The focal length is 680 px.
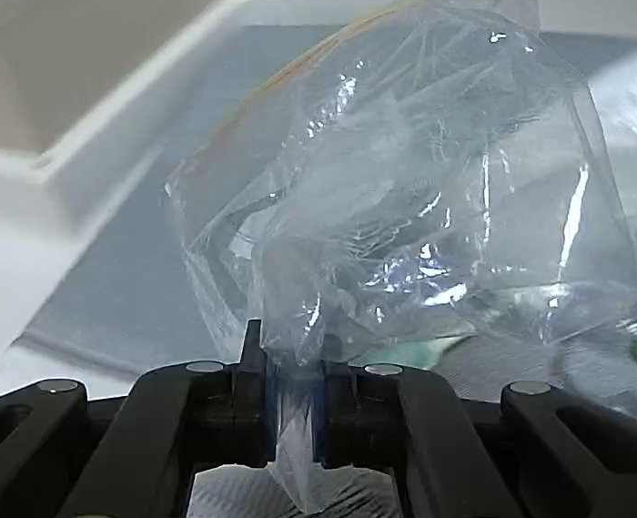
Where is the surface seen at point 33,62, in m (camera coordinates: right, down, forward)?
(-0.164, -0.110, 0.353)

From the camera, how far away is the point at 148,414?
0.09 meters

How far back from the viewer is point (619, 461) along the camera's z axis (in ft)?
0.26

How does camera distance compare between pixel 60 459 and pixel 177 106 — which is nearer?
pixel 60 459

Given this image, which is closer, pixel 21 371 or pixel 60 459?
pixel 60 459

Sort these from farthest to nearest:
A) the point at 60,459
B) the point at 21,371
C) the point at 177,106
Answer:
the point at 177,106 > the point at 21,371 > the point at 60,459

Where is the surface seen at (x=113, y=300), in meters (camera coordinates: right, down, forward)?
(-0.094, 0.021, 0.303)

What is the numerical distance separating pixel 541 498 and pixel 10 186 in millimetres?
387

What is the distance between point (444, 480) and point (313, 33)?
404mm

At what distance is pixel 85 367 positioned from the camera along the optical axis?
0.28 meters

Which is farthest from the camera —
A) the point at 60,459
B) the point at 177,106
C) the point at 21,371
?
the point at 177,106

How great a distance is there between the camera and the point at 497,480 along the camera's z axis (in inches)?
2.95

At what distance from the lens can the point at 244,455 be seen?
10.4cm

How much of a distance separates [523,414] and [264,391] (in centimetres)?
4.1

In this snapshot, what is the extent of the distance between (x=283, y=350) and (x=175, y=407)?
2.9cm

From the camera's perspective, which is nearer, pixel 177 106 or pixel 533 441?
pixel 533 441

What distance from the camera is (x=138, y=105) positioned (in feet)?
1.34

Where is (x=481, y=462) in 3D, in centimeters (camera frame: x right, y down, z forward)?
(2.0, 2.5, 7.9)

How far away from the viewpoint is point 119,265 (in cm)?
32.0

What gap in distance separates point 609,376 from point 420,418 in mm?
165

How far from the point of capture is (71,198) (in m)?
0.38

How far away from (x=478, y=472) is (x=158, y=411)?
43 millimetres

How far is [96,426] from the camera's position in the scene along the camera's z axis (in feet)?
0.30
